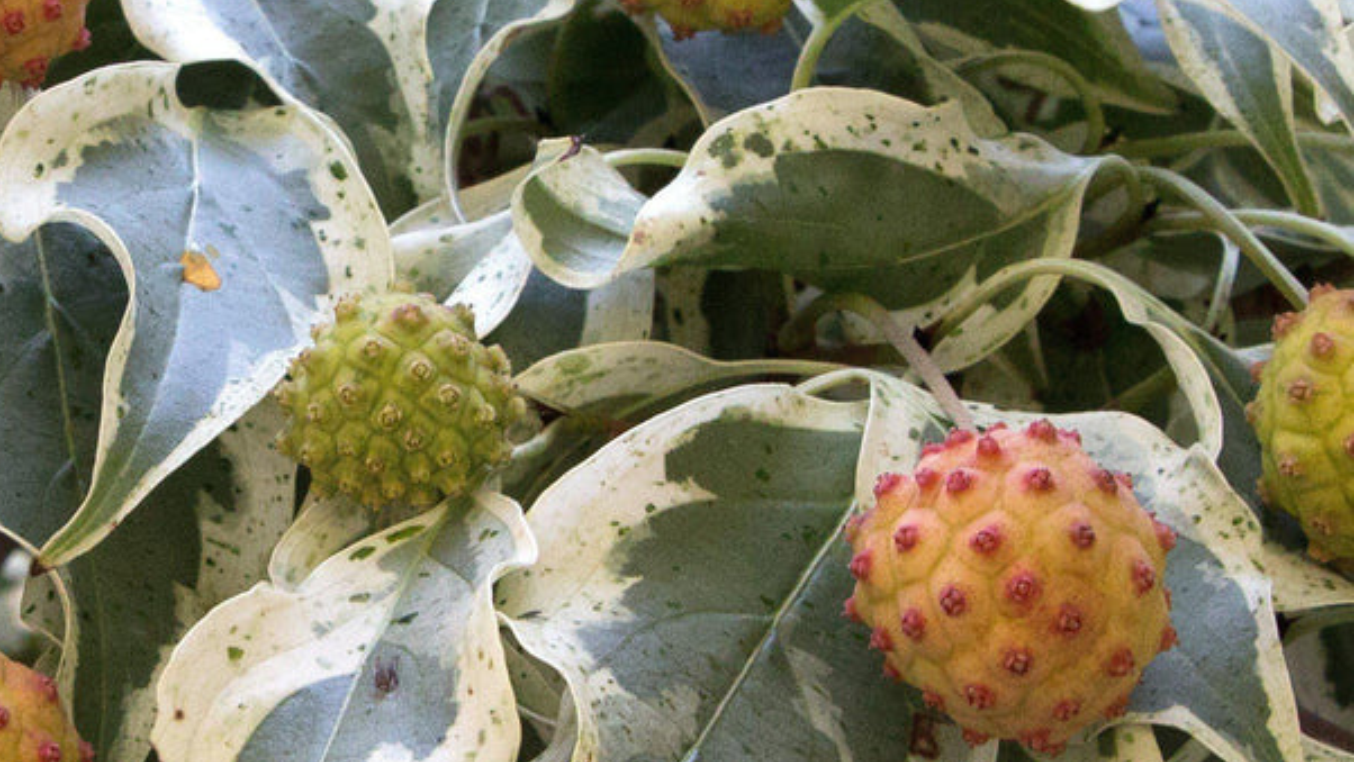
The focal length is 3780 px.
Query: What's the grasp width for the unripe fruit near x=1013, y=585? Tell me briefly.
Result: The true width of the unripe fruit near x=1013, y=585 is 2.1 cm.
